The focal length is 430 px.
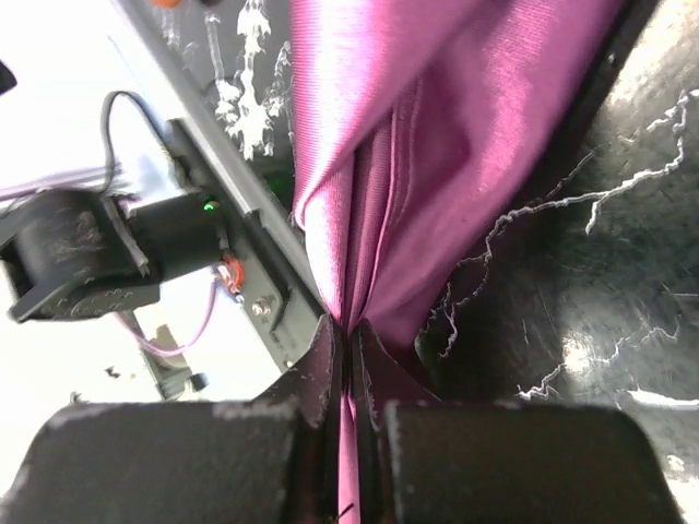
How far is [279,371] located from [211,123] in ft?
0.732

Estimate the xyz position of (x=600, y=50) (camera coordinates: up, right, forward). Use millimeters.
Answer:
(56, 63, 109)

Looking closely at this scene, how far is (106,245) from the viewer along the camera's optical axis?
0.281 metres

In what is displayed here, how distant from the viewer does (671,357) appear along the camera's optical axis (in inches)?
4.79

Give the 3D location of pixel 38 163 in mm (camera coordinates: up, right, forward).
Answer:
(139, -423, 567)

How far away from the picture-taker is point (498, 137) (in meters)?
0.126

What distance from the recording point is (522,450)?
3.1 cm

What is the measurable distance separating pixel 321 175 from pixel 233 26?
7.65 inches

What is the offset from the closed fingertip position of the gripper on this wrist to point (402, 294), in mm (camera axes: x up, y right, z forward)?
(10, 19, 0)

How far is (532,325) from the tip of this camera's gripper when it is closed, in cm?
6.8

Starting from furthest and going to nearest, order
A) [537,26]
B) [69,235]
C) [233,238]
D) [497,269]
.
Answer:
[233,238]
[69,235]
[497,269]
[537,26]

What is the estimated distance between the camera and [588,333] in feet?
0.459

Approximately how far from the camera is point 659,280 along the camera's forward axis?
11.7 cm

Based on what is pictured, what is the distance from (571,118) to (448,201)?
0.137 ft

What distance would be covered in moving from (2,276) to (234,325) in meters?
0.223

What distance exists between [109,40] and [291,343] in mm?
394

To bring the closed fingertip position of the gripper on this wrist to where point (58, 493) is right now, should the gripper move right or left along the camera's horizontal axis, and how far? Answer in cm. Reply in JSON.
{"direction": "left", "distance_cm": 1.9}

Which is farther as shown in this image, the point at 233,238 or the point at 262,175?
the point at 233,238

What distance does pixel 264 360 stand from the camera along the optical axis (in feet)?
1.383

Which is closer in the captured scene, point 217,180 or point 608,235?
point 608,235

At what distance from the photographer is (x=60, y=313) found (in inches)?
11.03

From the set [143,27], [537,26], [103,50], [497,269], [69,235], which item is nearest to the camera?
[537,26]

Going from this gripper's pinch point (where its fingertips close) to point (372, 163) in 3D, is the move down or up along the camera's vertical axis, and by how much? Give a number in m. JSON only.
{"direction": "up", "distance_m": 0.046}

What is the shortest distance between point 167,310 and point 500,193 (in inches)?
30.29

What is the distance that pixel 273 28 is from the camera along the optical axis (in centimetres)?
21.9

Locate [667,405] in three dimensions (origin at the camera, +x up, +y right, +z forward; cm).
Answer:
(-4.2, 9.5, 12.8)
